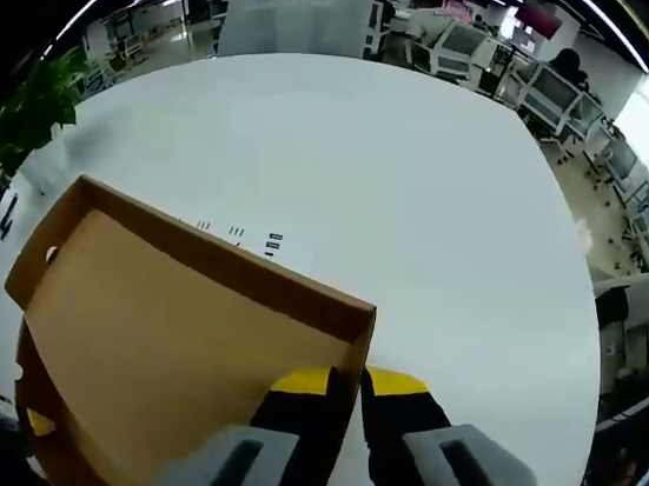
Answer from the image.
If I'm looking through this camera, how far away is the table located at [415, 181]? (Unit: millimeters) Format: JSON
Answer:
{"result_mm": 290}
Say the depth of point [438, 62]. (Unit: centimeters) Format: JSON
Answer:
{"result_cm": 147.5}
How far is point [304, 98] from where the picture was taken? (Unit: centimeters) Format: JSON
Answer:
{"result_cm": 38.5}
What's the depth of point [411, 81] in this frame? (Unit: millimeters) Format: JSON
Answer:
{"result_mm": 465}
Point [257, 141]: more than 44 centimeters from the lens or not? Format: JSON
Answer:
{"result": false}
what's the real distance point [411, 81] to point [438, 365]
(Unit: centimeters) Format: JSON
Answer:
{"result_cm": 57.3}
